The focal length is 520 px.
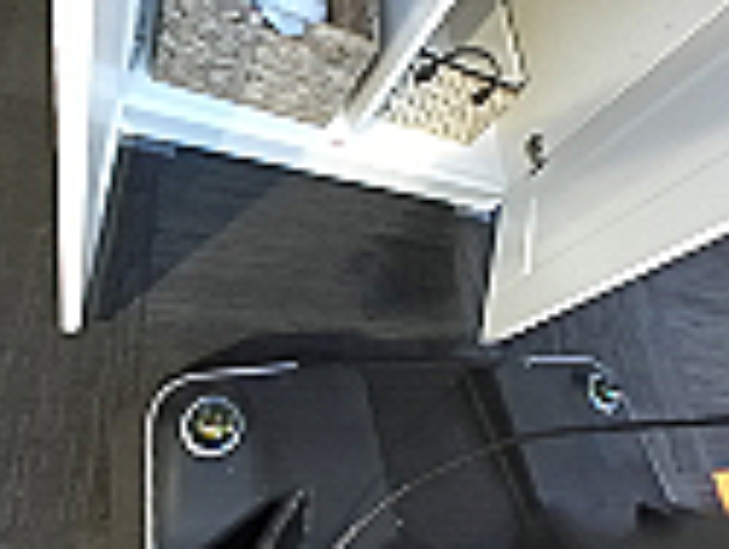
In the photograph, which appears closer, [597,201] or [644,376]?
[597,201]

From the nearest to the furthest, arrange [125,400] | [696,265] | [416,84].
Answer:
[125,400]
[416,84]
[696,265]

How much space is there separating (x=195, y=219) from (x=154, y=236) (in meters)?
0.074

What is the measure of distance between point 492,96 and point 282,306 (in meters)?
0.578

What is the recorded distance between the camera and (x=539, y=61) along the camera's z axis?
1.126 metres

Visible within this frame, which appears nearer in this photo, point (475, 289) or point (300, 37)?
point (300, 37)

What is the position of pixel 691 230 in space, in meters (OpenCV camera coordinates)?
(0.415, -0.055, 0.657)

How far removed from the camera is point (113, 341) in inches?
28.62

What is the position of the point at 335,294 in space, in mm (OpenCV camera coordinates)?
(-51, 37, 929)

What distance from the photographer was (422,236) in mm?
1091

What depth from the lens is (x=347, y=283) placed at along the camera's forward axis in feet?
3.121

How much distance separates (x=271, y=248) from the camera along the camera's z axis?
0.908m

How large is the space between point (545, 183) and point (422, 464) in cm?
67.0

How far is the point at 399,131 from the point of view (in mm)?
1068

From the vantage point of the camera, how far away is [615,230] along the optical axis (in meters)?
0.783

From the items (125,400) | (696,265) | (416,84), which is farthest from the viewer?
(696,265)

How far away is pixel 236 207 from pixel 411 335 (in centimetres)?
38.9

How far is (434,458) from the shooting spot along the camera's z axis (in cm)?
60.6

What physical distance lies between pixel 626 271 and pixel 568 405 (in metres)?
0.207

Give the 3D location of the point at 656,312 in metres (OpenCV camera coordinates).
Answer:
(0.766, 0.100, 1.356)

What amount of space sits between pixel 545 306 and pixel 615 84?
43.8 centimetres

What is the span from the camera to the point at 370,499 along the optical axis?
1.668ft
